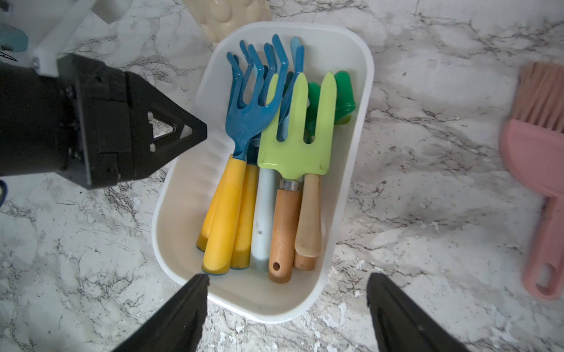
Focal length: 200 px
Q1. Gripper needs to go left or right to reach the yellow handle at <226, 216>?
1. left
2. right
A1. 1.

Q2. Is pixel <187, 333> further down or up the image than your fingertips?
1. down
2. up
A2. 1.

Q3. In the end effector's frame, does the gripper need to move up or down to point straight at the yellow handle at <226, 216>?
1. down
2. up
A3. 1.

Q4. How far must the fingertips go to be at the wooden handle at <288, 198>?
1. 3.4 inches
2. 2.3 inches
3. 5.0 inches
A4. 1.

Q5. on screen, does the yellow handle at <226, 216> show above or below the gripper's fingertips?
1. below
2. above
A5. 2.

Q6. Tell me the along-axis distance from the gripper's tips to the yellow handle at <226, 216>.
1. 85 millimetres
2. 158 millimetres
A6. 1.

